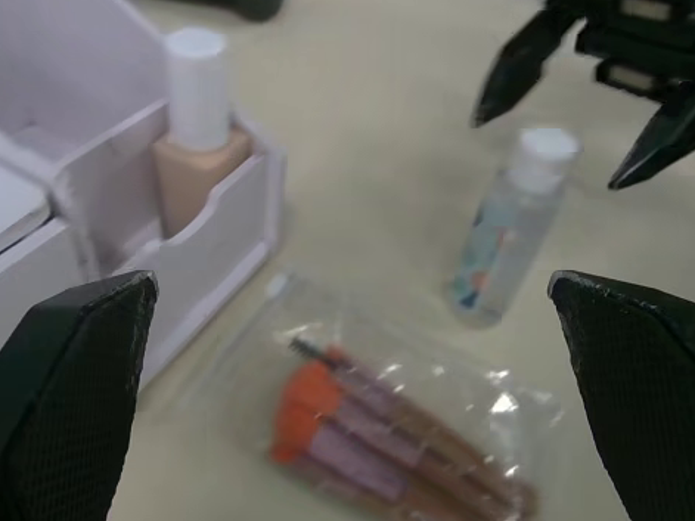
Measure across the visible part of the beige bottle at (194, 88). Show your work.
Physical size ≈ 6.6 cm
Opposite edges: (186, 28), (208, 192)
Size in the image = √((208 - 186)² + (192 - 28)²) = 165 px
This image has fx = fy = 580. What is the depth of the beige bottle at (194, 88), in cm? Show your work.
Depth = focal length · physical size / size in the image = 580 · 6.6 / 165 = 23.2 cm
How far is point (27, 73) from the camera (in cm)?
31.4
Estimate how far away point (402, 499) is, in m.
0.219
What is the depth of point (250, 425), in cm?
23.7
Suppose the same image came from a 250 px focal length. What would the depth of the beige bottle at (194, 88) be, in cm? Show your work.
Depth = focal length · physical size / size in the image = 250 · 6.6 / 165 = 10.0 cm
